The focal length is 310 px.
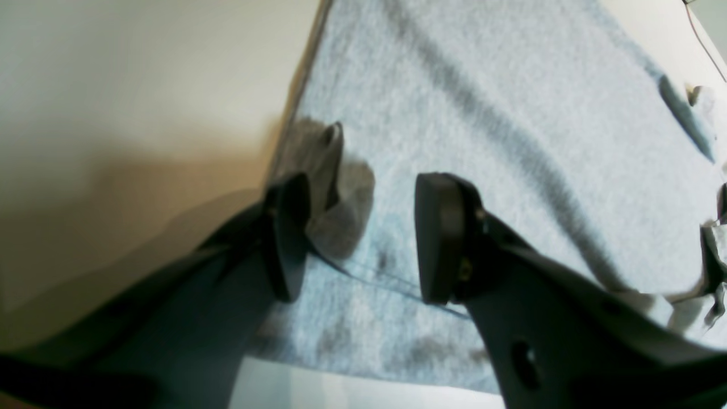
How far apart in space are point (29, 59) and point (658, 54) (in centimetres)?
44.3

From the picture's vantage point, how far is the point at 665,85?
11.05 inches

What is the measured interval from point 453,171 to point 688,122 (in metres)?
0.293

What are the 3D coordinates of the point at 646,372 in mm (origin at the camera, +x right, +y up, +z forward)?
(40, -24, 44)

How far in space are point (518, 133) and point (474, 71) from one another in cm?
4.5

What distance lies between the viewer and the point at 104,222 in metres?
0.105

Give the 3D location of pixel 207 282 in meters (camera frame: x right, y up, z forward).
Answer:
(-0.035, -0.016, 0.066)

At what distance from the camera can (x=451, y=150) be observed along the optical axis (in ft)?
0.552

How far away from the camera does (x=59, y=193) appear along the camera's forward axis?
0.333 ft

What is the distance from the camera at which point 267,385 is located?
0.387 feet

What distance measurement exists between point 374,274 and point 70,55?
0.143 meters

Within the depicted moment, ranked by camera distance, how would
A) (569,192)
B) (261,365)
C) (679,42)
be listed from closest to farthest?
(261,365) → (569,192) → (679,42)

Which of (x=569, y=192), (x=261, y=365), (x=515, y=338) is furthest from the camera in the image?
(x=569, y=192)

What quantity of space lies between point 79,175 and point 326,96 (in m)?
0.098

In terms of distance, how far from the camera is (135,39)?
4.70 inches

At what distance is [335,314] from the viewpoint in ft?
0.430

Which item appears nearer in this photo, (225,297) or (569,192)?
(225,297)

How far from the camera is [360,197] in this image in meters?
0.136

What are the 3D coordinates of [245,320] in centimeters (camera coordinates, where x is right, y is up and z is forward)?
(-3.3, -3.0, 8.3)

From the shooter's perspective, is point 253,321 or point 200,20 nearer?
point 253,321

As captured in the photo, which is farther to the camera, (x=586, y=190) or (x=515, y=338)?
(x=586, y=190)

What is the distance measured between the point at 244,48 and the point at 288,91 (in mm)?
26

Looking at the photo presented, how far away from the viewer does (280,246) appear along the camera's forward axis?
3.44 inches
